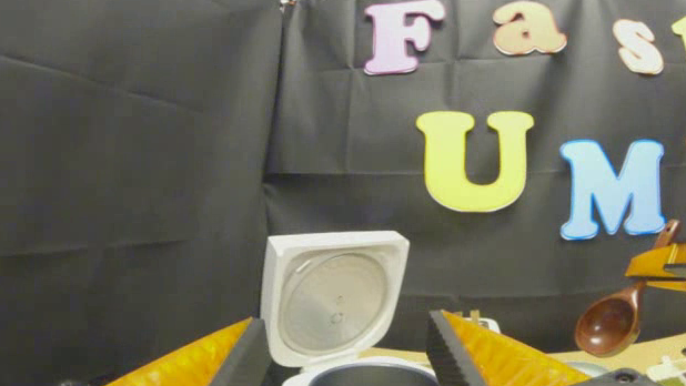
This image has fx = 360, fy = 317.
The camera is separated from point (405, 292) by 1068 mm.
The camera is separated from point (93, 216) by 679 mm.
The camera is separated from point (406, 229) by 1099 mm.
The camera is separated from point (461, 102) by 1094 mm.
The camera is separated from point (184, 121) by 962 mm.
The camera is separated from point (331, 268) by 564 mm.
